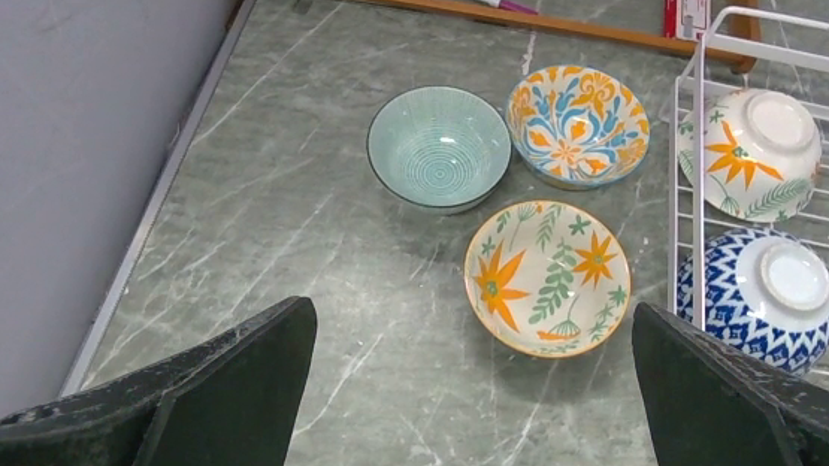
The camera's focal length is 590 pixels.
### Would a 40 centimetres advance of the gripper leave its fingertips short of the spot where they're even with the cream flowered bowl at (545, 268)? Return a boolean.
false

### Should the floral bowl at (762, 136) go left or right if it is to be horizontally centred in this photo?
left

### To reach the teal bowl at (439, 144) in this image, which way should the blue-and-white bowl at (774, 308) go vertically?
up

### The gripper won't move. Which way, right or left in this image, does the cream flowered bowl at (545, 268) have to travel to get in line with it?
left

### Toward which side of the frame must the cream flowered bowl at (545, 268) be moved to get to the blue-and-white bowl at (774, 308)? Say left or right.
right

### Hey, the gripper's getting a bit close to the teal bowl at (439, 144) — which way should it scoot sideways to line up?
left

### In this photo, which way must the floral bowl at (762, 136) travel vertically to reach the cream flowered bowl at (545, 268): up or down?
down

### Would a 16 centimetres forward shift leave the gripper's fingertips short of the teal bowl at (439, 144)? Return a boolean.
true

